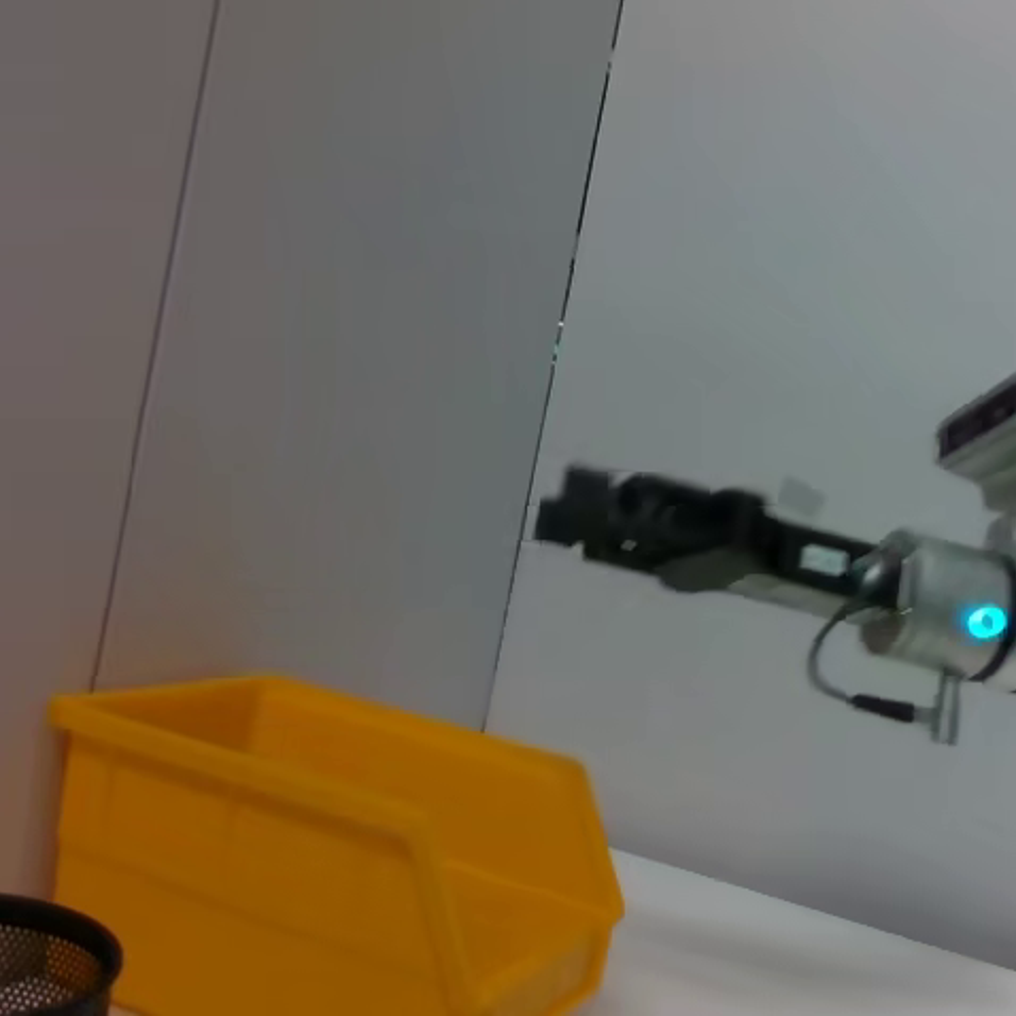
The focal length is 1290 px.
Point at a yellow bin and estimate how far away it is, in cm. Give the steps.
Pixel: (290, 847)
Endpoints: (60, 845), (604, 845)
Size in the image = 604 - 60 = 544 px
Physical size ≈ 22.9 cm
Depth = focal length * physical size / size in the image = 1290 * 22.9 / 544 = 54.3 cm
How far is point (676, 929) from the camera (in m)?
0.754
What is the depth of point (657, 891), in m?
0.815
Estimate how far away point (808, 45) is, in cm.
90.2
